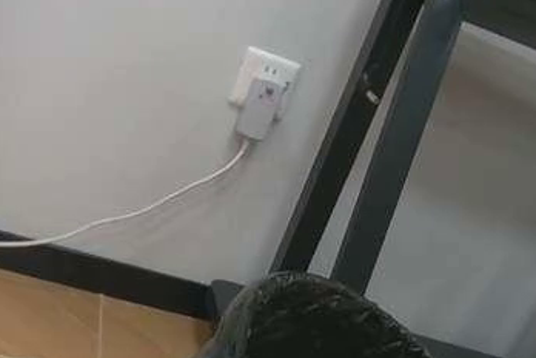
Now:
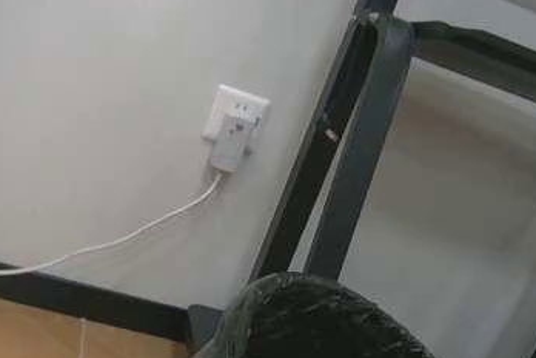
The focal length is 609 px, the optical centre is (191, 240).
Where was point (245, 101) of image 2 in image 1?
[275, 63]
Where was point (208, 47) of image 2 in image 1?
[237, 5]
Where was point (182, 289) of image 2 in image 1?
[204, 263]
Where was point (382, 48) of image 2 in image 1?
[433, 0]
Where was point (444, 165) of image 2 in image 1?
[481, 135]
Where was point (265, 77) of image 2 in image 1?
[297, 39]
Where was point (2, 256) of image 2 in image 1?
[15, 228]
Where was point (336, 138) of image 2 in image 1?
[376, 101]
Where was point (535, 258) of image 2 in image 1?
out of view
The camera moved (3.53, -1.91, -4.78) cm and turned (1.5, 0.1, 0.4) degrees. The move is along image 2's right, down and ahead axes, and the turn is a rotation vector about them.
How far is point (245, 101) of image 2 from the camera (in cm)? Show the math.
Match in image 1: (275, 63)
Lens distortion: small
Without the rotation = (275, 63) rotated by (-1.5, -0.1, -0.4) degrees = (272, 80)
Parallax in x = 272 − 245 = 27 px
Pixels from centre = 272 − 191 = 81 px
Depth = (focal length × move right − pixels from centre × move ahead) ÷ parallax = (609 × 3.53 − 81 × (-4.78)) ÷ 27 = (2149.77 − (-387.18)) ÷ 27 = 2536.95 ÷ 27 = 94.0 cm
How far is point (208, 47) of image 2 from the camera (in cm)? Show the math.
Match in image 1: (237, 5)
Lens distortion: small
Without the rotation = (237, 5) rotated by (-1.5, -0.1, -0.4) degrees = (234, 23)
Parallax in x = 234 − 208 = 26 px
Pixels from centre = 234 − 191 = 43 px
Depth = (focal length × move right − pixels from centre × move ahead) ÷ parallax = (609 × 3.53 − 43 × (-4.78)) ÷ 26 = (2149.77 − (-205.54)) ÷ 26 = 2355.31 ÷ 26 = 90.6 cm
